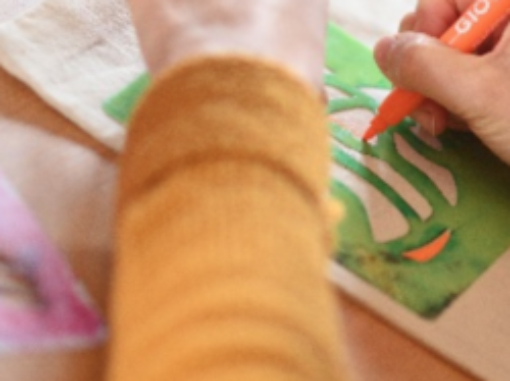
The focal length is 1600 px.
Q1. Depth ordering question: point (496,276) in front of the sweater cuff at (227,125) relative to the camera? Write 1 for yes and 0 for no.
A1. 0

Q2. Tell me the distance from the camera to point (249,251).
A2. It's roughly 61.9 cm from the lens.

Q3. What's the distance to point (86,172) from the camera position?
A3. That's 73.0 cm.

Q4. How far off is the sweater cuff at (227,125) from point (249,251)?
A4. Around 5.7 cm, point to point.

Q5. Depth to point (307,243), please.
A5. 63.6 cm or so.

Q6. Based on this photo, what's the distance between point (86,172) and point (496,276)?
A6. That's roughly 19.7 cm.

